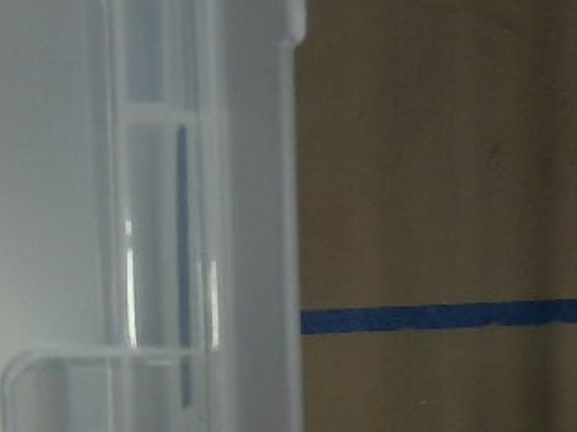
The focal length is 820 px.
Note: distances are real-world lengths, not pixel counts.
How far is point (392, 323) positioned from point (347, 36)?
11.6 centimetres

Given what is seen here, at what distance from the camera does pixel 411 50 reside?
1.087 feet

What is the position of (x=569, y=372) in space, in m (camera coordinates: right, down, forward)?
(0.115, 0.065, 0.341)

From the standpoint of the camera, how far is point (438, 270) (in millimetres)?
336

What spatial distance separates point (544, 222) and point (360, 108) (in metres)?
0.087

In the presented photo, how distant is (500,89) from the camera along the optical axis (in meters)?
0.334

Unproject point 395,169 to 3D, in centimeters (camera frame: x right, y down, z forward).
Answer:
(4.3, -1.8, 33.3)

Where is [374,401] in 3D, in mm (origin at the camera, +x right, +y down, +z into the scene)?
(36, 76, 338)

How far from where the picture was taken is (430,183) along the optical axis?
33.4 centimetres

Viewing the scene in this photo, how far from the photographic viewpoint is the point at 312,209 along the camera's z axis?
33.2 cm

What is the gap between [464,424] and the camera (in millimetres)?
340

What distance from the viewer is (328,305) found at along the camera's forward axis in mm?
335

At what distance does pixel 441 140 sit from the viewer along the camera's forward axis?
0.334m

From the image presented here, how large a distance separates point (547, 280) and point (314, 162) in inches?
4.20

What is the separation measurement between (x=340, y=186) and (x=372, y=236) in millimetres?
24

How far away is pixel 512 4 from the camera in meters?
0.332

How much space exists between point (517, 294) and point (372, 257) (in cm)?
6.1

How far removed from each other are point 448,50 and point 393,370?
0.426 feet
